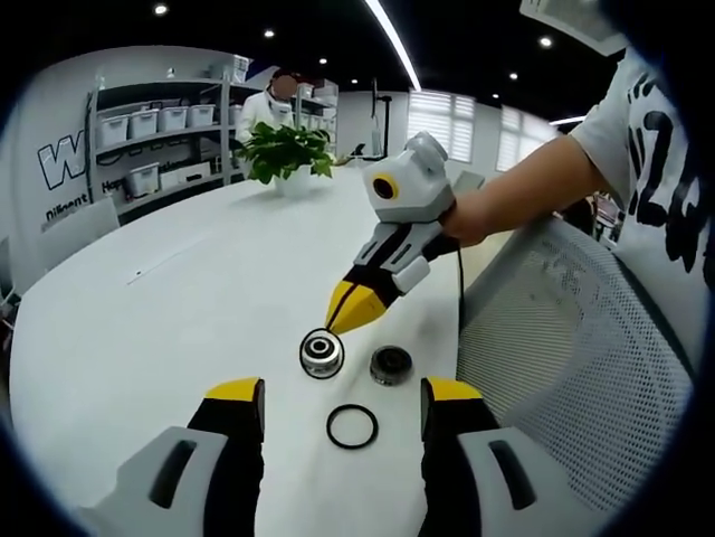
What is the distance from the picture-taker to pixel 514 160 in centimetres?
396.7

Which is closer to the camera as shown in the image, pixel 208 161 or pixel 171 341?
pixel 171 341

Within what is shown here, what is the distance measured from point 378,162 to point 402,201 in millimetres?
43

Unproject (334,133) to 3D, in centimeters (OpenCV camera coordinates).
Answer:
(-34.9, -281.6, 423.6)

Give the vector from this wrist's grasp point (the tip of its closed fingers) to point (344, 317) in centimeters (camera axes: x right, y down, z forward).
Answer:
(-0.9, -2.1, 7.7)

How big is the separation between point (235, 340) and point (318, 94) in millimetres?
4646

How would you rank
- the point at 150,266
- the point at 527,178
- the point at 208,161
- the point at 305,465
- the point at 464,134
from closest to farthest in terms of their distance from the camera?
the point at 305,465 → the point at 527,178 → the point at 150,266 → the point at 208,161 → the point at 464,134

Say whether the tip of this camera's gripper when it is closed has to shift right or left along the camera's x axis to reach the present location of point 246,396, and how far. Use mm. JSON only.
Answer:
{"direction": "left", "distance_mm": 48}

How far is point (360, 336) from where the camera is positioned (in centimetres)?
27.7

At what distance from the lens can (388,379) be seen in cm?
21.2

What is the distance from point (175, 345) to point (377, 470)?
0.27 m

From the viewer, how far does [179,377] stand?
190 mm

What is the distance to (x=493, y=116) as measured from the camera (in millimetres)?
3743

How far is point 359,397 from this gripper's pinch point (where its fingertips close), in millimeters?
109

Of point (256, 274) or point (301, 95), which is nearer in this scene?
point (256, 274)

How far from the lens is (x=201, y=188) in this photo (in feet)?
7.58

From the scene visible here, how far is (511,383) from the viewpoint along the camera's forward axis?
0.597 feet

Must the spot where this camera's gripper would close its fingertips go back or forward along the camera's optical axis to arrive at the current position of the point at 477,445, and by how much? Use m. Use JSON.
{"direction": "back", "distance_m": 0.066}

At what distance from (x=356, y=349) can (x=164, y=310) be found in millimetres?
294

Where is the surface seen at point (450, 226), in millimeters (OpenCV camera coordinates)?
(101, -46, 223)

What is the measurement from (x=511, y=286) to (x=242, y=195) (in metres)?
1.01

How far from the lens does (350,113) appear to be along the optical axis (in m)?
4.74

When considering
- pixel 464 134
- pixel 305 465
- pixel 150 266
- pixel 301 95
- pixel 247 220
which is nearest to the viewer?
pixel 305 465

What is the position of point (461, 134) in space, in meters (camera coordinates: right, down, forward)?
(2.486, -3.089, 4.264)

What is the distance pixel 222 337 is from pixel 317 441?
0.562ft

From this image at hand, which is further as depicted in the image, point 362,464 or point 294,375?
point 294,375

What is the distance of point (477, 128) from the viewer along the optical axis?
404.1 cm
